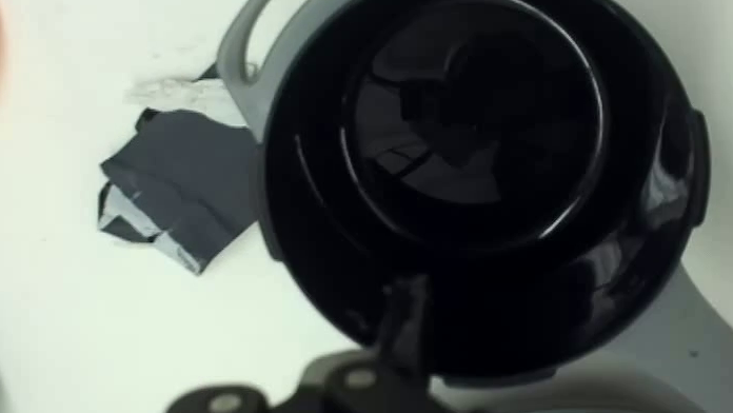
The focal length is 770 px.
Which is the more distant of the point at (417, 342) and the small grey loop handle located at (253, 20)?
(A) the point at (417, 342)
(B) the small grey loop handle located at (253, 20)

(B)

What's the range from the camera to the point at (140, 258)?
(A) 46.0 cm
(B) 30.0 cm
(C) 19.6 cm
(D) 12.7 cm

(B)

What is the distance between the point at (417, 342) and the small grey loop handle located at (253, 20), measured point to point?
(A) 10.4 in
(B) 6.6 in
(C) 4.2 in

(B)

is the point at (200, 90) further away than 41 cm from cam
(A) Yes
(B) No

(B)

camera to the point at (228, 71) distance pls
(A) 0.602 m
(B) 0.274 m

(B)

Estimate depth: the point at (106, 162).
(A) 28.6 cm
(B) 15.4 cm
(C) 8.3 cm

(A)

